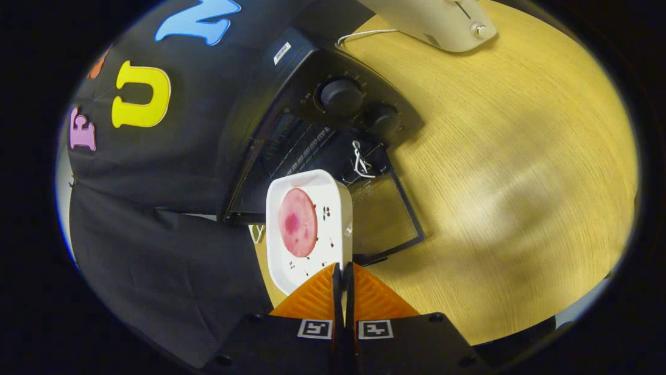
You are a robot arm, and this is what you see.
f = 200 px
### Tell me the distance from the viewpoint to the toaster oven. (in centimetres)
16.3

